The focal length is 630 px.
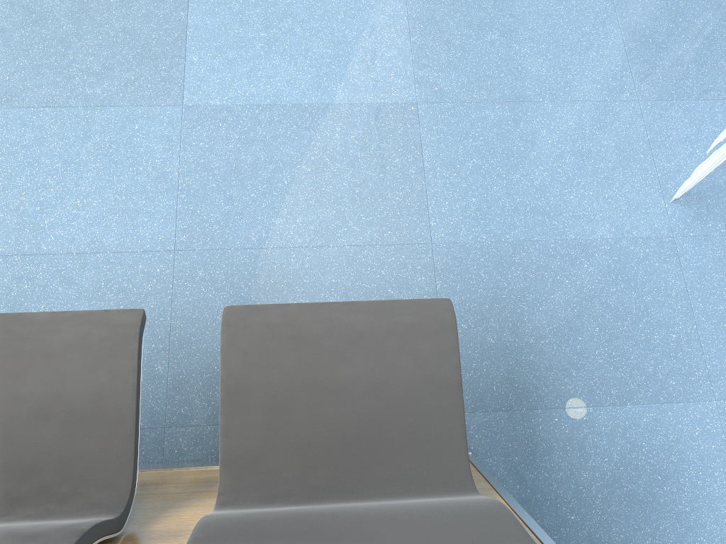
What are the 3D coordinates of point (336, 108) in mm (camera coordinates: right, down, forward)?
(-84, -520, 1991)

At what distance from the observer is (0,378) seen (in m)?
1.23

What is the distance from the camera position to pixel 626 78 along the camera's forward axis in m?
2.10

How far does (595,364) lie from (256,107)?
4.16 feet

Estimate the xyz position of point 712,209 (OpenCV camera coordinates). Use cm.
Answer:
(108, -19, 194)

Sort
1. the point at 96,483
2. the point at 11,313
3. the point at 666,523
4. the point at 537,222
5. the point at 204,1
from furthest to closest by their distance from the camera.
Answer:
the point at 204,1 → the point at 537,222 → the point at 666,523 → the point at 11,313 → the point at 96,483

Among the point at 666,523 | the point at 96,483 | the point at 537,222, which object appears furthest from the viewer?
the point at 537,222

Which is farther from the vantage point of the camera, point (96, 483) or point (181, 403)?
point (181, 403)

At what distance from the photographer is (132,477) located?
120cm

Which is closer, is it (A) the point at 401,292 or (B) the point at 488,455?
(B) the point at 488,455

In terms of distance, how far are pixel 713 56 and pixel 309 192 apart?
1.48 metres

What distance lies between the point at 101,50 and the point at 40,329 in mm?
1130

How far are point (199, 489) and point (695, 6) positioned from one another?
2268mm

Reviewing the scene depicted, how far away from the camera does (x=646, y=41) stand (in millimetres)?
2166

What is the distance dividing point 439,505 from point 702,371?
110 centimetres

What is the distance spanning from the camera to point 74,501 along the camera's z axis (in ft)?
3.82

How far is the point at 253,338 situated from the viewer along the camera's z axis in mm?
1286

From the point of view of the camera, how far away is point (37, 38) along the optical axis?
202 cm

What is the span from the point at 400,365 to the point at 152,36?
144 cm

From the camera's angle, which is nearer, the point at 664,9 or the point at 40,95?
the point at 40,95

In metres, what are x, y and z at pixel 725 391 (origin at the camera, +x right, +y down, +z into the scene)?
(1.00, 0.33, 1.73)

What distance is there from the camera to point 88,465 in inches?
47.4

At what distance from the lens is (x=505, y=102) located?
2037 millimetres
